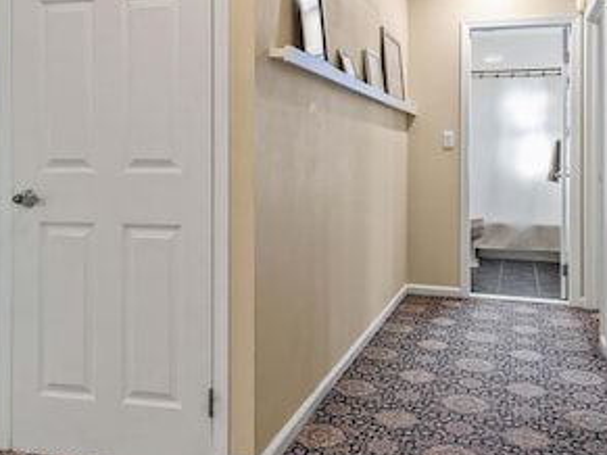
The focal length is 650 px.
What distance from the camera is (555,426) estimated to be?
261cm

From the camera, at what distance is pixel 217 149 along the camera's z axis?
208cm

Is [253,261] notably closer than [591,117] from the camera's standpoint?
Yes

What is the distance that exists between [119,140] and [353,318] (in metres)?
1.66

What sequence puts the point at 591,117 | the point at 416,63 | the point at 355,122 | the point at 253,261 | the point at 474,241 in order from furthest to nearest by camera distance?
1. the point at 474,241
2. the point at 416,63
3. the point at 591,117
4. the point at 355,122
5. the point at 253,261

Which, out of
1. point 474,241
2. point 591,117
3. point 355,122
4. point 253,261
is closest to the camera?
point 253,261

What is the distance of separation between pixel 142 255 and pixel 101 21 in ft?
2.66

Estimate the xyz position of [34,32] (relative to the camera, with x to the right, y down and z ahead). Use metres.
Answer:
(-0.95, -0.69, 2.24)

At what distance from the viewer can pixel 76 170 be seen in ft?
7.37

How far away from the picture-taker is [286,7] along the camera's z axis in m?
2.30

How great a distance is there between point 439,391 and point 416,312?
1456 mm

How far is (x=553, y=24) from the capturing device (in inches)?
175

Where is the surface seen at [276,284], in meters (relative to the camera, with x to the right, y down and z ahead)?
(-0.09, 0.19, 2.29)

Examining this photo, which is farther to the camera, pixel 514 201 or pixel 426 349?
pixel 514 201

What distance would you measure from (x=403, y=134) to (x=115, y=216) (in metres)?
2.88

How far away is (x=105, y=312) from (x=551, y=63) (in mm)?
5769

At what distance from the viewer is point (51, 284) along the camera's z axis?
7.63 ft

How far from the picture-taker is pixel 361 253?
138 inches

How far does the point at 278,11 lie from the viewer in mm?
2210

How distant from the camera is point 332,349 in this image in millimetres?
3028

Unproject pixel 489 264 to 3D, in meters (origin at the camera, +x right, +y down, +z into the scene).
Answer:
(1.82, 0.34, 6.40)

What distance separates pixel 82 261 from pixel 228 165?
2.12ft

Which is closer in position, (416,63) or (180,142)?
(180,142)
